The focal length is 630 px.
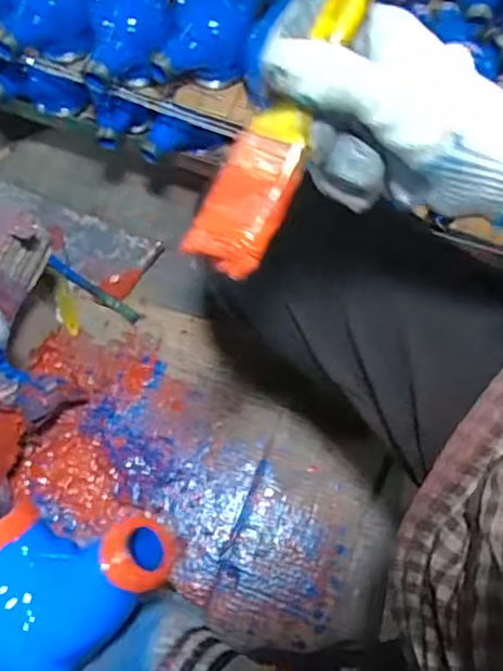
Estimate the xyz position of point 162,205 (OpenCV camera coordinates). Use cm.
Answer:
(-13.0, -18.5, 94.3)

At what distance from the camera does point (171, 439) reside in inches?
30.91

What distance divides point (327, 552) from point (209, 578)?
14.6cm

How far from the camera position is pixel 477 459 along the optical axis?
0.462 m

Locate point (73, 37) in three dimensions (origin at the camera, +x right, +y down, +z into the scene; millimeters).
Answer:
(-192, -315, 706)

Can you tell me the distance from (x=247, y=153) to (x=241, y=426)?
541 mm

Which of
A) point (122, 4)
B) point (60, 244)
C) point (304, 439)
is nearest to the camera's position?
point (122, 4)

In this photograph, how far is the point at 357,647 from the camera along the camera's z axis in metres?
0.644

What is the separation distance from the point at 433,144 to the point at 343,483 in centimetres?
55.5

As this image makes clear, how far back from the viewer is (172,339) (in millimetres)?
843

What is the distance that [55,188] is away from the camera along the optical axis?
0.945 m

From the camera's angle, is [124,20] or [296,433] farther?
[296,433]

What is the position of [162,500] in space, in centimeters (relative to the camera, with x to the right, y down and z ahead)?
(-10.9, 20.7, 75.9)

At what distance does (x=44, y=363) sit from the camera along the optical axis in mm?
814

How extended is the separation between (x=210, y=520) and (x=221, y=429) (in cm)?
11.4

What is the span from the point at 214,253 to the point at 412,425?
0.839 ft

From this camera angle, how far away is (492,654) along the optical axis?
0.357 meters

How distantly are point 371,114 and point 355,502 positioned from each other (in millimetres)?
574

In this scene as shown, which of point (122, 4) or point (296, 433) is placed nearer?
point (122, 4)

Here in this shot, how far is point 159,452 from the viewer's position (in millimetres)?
776

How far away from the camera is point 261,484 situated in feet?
2.527

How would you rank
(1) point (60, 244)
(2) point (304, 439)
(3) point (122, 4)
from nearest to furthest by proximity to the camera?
(3) point (122, 4) < (2) point (304, 439) < (1) point (60, 244)
